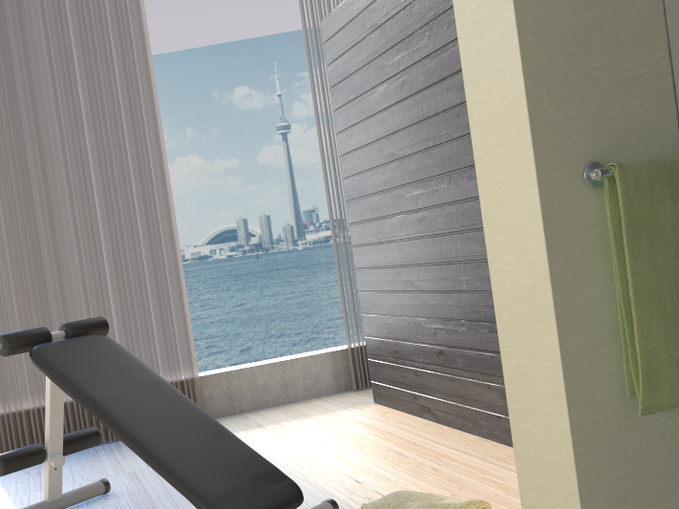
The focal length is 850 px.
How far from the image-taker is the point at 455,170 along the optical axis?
3499 mm

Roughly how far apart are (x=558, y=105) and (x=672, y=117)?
0.81ft

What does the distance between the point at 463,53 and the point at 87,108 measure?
3575mm

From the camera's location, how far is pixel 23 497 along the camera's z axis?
3774 millimetres

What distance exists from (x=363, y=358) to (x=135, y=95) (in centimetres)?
206

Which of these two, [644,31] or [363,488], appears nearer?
[644,31]

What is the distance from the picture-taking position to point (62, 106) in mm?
4706

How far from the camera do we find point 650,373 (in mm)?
1391

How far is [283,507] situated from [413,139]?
182 cm

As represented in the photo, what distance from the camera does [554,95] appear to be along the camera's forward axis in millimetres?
1419

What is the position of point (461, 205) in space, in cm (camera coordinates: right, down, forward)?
(51, -20, 348)

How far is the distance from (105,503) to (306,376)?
1.89 meters

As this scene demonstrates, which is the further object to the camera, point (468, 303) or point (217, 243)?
point (217, 243)

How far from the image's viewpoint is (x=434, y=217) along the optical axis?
12.2ft

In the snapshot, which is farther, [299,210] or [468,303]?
[299,210]

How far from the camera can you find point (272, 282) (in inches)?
1375

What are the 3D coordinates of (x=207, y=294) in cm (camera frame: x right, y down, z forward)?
(-544, 167, 3542)

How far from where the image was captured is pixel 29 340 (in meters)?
3.16

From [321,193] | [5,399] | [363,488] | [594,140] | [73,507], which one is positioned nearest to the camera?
[594,140]

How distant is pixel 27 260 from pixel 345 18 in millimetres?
2110

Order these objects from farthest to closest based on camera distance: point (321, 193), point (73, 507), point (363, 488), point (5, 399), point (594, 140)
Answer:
point (321, 193) > point (5, 399) > point (73, 507) > point (363, 488) > point (594, 140)

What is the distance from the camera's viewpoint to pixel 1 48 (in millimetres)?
4617

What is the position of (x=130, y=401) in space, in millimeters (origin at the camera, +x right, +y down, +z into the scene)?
(-721, 508, 2964)
